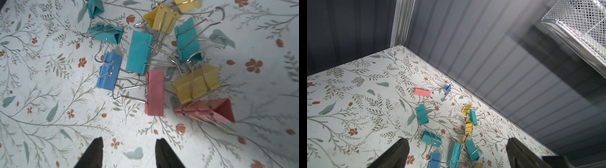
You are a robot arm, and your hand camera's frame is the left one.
* **jaw tip to the binder clips @ (139, 51) distance:** 110 millimetres
